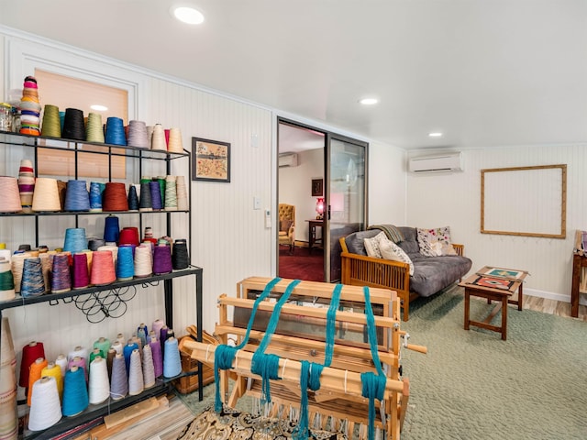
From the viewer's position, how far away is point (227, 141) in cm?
265

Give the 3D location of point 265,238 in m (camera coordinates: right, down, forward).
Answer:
(-0.27, 0.18, 3.02)

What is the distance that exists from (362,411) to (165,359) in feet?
4.03

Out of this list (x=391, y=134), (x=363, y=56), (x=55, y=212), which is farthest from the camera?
(x=391, y=134)

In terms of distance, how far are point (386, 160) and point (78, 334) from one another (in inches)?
175

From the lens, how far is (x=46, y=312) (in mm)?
1795

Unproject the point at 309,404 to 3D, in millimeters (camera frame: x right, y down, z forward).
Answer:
(71, 812, 1356)

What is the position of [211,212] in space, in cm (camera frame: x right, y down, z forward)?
(-67, -6, 254)

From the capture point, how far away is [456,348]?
2730 millimetres

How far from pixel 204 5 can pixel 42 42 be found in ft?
3.45

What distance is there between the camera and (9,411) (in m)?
1.44

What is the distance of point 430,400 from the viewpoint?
80.0 inches

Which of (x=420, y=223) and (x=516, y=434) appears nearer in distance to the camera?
(x=516, y=434)

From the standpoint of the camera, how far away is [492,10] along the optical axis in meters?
1.42

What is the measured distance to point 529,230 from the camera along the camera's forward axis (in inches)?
174

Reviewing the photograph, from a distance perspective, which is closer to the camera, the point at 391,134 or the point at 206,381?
the point at 206,381

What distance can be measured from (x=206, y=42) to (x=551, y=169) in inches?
187

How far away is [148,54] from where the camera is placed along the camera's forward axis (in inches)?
75.4

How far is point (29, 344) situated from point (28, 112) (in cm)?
123

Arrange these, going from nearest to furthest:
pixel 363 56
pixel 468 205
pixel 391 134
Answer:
1. pixel 363 56
2. pixel 391 134
3. pixel 468 205

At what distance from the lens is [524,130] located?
3.63m

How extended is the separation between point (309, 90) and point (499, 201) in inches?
146
